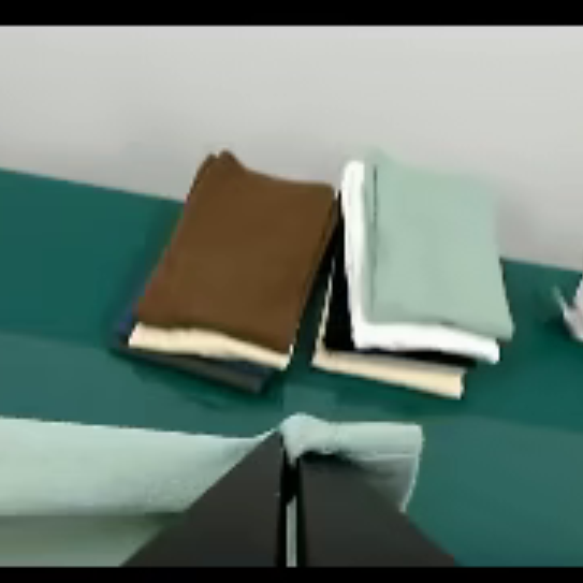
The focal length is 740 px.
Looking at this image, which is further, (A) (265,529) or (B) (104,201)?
(B) (104,201)

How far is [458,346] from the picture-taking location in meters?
0.687

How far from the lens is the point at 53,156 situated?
36.30 inches

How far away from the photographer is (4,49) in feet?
2.744

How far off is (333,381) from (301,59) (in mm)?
363

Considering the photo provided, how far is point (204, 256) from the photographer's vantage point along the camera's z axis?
0.735 m

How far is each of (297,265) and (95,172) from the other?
34.5 cm

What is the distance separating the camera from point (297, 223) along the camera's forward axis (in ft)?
2.567

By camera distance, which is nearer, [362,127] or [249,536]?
[249,536]

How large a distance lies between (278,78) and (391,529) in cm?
78.2

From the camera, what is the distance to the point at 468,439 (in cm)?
68.5

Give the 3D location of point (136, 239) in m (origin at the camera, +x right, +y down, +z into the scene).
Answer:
(-0.173, -0.058, 0.822)

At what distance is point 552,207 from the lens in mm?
938

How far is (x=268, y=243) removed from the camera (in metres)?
0.759

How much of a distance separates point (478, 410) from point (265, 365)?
0.691ft

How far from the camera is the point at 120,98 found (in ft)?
2.849

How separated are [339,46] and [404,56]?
0.070 meters

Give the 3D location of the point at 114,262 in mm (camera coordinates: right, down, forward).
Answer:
(-191, -31, 789)

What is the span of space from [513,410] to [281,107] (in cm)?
42.4

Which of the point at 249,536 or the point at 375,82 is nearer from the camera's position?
the point at 249,536

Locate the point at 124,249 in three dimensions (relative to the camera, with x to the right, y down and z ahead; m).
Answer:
(-0.184, -0.046, 0.808)
